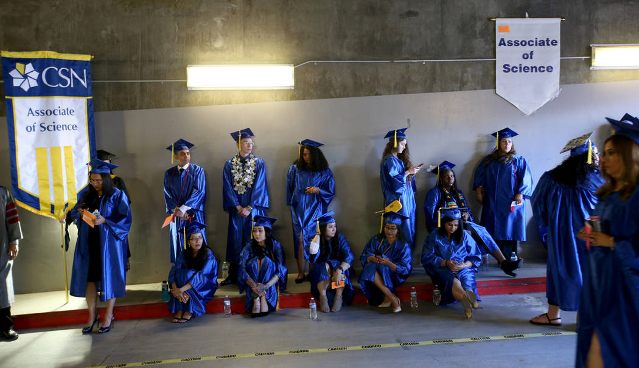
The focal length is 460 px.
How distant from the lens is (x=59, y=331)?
4.91 m

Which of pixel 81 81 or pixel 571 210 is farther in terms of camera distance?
pixel 81 81

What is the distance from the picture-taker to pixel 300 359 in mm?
3918

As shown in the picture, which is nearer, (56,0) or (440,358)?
(440,358)

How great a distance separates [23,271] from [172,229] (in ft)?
7.53

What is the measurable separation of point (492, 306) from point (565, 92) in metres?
3.81

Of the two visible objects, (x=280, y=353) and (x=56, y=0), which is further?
(x=56, y=0)

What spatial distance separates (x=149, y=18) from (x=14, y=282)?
4071mm

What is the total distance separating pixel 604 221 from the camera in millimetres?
2514

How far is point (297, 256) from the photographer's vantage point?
20.4 feet

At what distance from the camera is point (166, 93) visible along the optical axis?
648cm

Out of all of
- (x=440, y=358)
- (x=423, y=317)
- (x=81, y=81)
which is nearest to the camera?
(x=440, y=358)

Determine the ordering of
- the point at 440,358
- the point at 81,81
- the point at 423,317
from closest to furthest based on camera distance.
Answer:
the point at 440,358 < the point at 423,317 < the point at 81,81

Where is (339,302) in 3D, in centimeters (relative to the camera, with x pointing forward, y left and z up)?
(522, -23, -134)

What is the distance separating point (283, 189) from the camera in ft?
21.8

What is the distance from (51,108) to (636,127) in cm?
626

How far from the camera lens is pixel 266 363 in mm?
3861

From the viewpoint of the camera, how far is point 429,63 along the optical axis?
6.84 meters

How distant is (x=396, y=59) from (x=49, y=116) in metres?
4.79

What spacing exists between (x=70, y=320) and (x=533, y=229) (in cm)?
635

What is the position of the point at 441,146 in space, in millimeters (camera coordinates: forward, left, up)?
(6875, -1820, 563)

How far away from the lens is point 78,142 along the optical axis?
240 inches

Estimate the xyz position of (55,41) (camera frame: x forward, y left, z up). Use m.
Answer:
(6.27, 3.60, 1.94)
